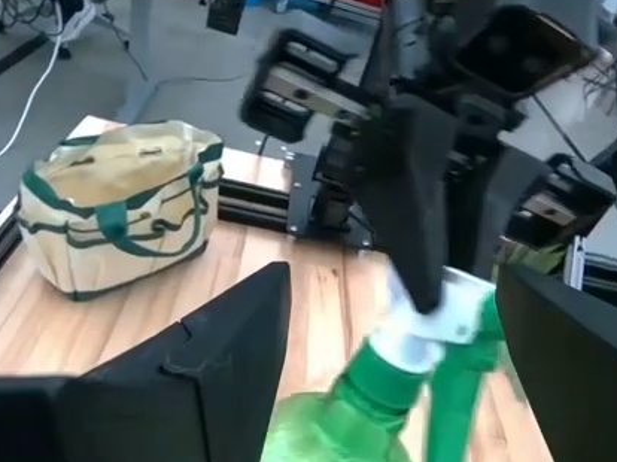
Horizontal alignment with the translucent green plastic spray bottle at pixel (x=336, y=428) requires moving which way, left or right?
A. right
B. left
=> B
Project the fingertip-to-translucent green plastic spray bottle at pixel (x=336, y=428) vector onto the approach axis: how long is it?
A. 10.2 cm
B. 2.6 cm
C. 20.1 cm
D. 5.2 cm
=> D
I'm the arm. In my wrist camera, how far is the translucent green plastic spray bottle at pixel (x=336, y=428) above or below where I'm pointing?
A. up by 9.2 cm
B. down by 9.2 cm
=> B
